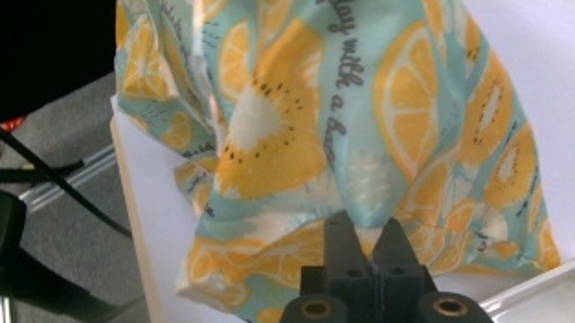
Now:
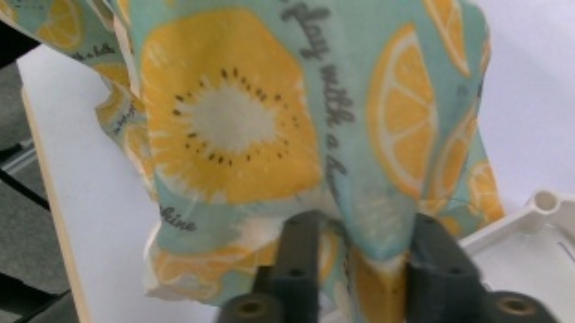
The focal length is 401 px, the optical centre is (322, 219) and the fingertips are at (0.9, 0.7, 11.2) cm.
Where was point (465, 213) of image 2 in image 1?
[528, 266]
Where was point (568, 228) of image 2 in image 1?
out of view
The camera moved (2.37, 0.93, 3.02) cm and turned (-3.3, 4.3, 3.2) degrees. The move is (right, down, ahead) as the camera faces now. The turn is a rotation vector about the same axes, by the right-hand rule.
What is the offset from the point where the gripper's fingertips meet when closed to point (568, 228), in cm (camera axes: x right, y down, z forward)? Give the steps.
Match in image 1: out of view, so can't triangulate
Depth ≈ 25.3 cm
Right of the camera ≈ 15.7 cm
Down from the camera ≈ 0.6 cm
From the fingertips = (right, down, depth) - fingertips = (15.7, 0.6, 25.3) - (0.9, 0.7, 11.2) = (14.8, -0.1, 14.1) cm
Would the fingertips close on that exact spot? no
